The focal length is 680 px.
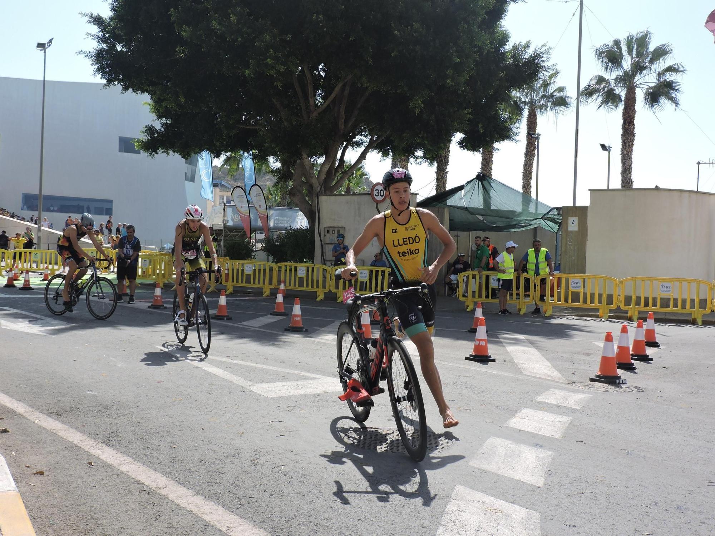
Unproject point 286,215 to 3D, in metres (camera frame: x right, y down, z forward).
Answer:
(-3.89, -2.89, 37.16)

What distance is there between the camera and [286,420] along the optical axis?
5664 millimetres

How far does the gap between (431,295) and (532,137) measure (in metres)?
37.2

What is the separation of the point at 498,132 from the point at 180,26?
1150 centimetres

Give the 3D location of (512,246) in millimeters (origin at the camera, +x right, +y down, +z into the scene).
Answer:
(3704, -507, 16156)

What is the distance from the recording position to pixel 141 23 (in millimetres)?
21094

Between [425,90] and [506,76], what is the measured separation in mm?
4490

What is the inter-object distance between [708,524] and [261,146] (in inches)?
882

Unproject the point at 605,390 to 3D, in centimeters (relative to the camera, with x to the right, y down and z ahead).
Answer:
(279, 138, 763)

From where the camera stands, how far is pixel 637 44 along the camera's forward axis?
34.2 meters

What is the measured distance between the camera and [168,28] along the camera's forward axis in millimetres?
21016

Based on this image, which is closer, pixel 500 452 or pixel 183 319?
pixel 500 452

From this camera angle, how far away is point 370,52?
64.3 feet

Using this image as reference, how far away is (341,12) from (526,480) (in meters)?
17.2

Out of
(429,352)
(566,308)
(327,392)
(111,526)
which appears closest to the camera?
(111,526)

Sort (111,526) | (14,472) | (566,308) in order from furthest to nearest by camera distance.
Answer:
(566,308) → (14,472) → (111,526)

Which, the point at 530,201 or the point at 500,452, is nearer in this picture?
the point at 500,452

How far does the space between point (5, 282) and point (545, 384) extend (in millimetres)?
19023

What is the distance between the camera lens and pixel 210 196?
42.5 m

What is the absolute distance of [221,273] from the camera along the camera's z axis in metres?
9.23

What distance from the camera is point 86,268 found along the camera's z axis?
12391mm

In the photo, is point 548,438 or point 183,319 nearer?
point 548,438

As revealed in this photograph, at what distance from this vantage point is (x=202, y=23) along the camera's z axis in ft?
62.5
